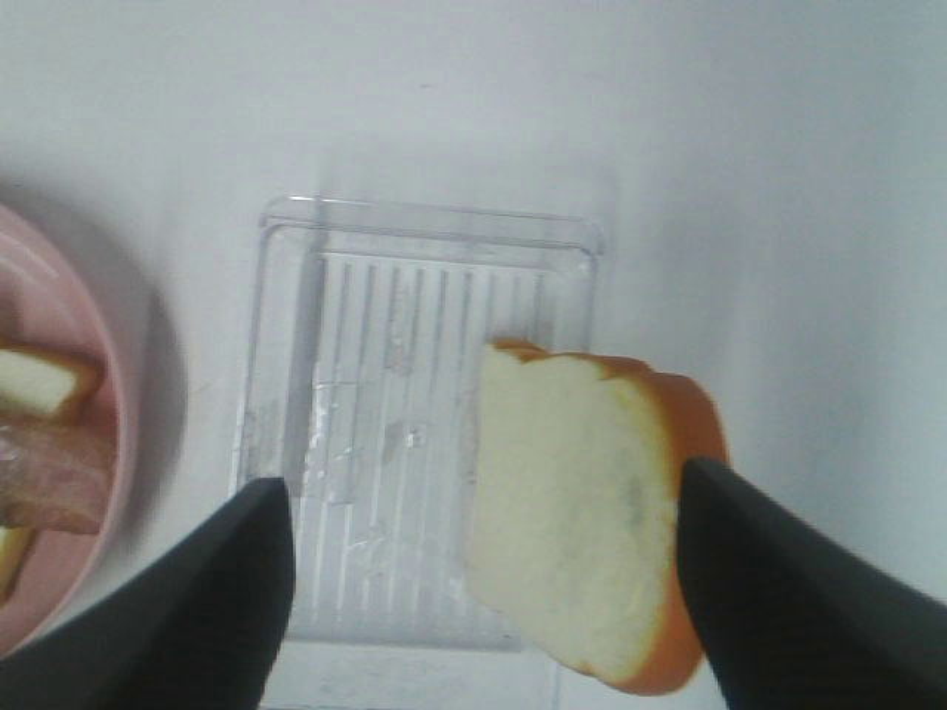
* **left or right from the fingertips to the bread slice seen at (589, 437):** right
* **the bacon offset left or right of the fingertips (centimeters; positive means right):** -16.4
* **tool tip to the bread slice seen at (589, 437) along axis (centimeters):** 11.1
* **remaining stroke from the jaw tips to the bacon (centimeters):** 16.1
